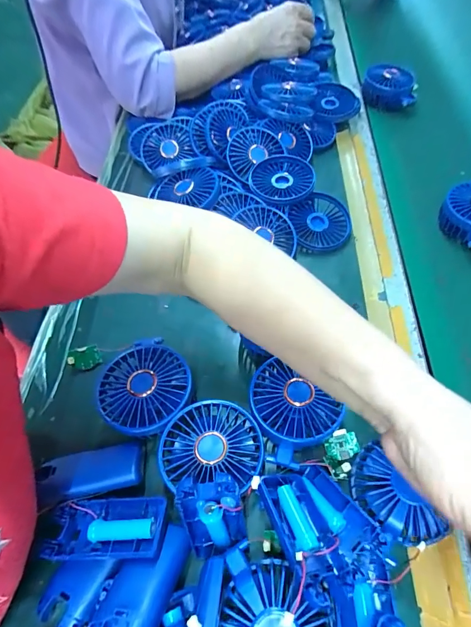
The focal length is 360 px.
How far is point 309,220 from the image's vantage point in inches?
19.08

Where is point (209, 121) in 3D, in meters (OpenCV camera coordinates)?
(-0.035, -0.277, 0.564)

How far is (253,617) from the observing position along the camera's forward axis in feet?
0.747

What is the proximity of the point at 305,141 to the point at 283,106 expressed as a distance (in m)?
0.057

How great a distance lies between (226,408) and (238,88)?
1.794 ft

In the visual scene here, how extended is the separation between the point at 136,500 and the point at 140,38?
0.633 meters

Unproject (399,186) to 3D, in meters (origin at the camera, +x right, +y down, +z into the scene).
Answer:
(0.365, -0.277, 0.810)

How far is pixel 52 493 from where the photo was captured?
0.309m

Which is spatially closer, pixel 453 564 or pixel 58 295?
pixel 58 295

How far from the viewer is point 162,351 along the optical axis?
36.6 centimetres

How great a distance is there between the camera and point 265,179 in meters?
0.505

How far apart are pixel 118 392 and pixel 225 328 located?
0.464ft

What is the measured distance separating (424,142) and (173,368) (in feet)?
2.200

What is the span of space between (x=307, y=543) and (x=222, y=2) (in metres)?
1.014

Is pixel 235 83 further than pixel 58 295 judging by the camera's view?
Yes

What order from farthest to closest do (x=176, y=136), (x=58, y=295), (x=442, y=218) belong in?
(x=176, y=136) > (x=442, y=218) > (x=58, y=295)

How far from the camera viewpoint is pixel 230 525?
28.5cm

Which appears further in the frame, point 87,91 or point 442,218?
point 87,91

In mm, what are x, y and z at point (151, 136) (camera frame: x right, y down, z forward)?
(-124, -262, 584)

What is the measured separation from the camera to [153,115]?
63.5 cm

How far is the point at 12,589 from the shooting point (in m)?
0.239

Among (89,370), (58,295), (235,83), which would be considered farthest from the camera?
(235,83)

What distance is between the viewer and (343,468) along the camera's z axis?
12.42 inches
